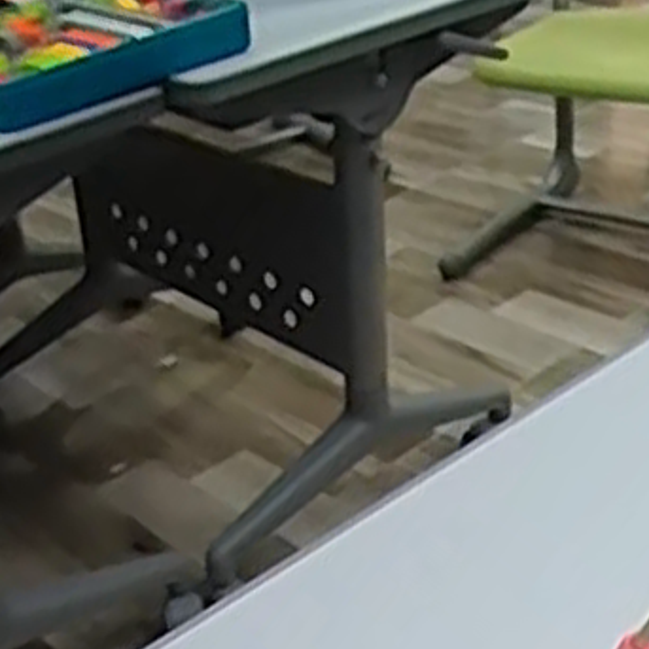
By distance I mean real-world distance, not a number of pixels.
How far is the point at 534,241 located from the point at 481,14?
1064 millimetres

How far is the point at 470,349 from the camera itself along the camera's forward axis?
74.25 inches

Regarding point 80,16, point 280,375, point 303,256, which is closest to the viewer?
point 80,16

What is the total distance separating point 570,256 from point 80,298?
911 millimetres

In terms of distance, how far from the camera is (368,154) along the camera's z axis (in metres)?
1.299

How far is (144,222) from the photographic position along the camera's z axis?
5.489ft

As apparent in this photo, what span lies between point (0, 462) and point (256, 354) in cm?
41.4

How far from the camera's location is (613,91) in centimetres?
203.9

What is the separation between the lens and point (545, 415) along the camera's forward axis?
579mm

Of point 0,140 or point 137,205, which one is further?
point 137,205

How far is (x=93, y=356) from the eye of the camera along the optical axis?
6.805 ft

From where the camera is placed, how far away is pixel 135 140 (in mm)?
1574

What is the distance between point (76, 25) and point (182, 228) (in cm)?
52.6

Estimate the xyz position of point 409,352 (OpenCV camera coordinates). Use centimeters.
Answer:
(12.2, 4.1, 186.9)

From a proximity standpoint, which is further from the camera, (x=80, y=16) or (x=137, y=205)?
(x=137, y=205)

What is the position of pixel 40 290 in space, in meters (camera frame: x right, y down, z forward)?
(-0.448, -0.054, 2.005)

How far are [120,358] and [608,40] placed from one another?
91.0cm

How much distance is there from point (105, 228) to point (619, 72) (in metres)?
0.831

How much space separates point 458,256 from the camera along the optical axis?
6.951ft

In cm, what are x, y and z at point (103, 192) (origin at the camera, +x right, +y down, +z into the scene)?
(-29.2, -17.5, 168.4)

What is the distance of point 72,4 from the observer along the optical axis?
46.93 inches

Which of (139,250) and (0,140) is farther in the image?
(139,250)

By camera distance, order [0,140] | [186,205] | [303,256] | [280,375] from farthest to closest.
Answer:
[280,375] → [186,205] → [303,256] → [0,140]
